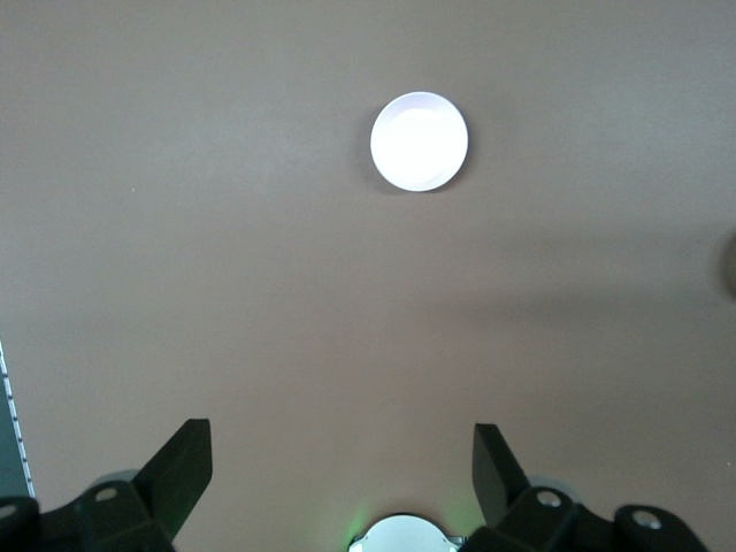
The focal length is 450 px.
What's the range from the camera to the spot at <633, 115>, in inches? approx. 22.3 in
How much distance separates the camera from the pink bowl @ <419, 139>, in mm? approx. 589 mm
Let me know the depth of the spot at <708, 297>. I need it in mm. approx. 603 mm
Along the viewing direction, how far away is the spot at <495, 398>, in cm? approx. 66.0 cm
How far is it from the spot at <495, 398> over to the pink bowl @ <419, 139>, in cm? approx. 38.7 cm
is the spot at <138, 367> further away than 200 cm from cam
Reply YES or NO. NO
